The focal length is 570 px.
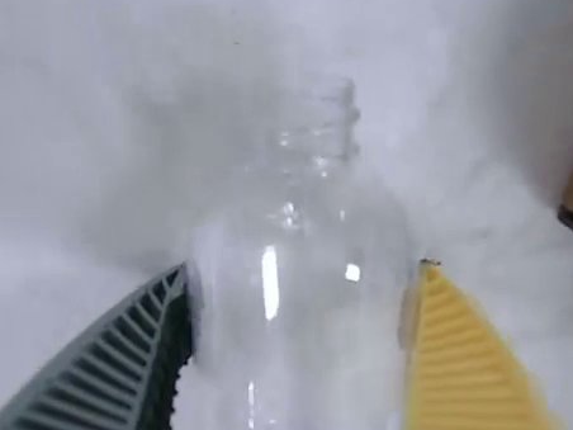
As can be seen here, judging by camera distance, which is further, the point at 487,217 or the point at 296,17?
the point at 487,217

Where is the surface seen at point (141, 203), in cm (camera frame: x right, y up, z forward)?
(-3.2, 0.2, 12.3)

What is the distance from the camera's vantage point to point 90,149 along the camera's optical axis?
117 mm

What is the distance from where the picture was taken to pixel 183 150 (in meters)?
0.120

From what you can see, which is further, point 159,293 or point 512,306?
point 512,306

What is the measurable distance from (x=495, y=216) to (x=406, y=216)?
2.1cm

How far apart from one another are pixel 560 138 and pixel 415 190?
0.035m

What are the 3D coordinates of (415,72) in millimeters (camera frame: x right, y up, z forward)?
(27, 30, 123)

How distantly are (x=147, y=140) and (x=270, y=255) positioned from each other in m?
0.036

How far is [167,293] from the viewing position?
112 millimetres

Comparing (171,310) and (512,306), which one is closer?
(171,310)

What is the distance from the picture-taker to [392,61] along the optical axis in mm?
122

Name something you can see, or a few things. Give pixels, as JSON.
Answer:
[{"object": "uncapped clear bottle", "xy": [302, 213]}]

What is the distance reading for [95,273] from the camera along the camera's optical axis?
12.6 centimetres

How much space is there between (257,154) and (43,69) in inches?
1.85

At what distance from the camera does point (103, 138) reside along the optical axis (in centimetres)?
11.7

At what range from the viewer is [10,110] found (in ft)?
0.368

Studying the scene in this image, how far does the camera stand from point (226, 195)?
0.124 metres
